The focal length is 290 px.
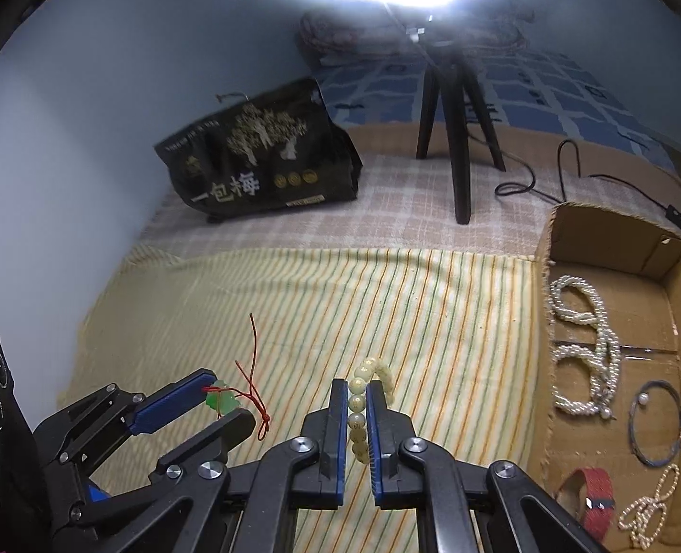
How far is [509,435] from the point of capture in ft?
0.49

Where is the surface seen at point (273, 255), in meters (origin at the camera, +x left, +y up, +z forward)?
(0.072, 0.023, 0.307)

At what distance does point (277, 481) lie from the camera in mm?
59

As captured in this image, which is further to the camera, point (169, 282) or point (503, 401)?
point (169, 282)

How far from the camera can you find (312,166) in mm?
298

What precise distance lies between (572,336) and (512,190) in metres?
0.18

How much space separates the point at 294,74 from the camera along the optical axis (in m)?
0.82

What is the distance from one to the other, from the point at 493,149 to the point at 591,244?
16.5cm

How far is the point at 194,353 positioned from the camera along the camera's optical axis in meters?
0.27

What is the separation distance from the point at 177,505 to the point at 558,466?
0.21 m

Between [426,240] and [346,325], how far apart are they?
10.9cm

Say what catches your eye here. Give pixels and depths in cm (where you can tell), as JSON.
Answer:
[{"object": "cream bead bracelet", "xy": [359, 408]}, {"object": "cardboard box", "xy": [550, 311], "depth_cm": 13.2}]

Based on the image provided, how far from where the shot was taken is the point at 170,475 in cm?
8.2

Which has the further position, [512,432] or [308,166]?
[308,166]

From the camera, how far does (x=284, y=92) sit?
0.789ft

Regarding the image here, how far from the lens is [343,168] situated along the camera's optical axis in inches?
11.82

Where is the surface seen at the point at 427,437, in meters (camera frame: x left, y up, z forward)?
(-0.058, -0.106, 0.168)

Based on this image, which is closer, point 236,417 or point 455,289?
point 236,417
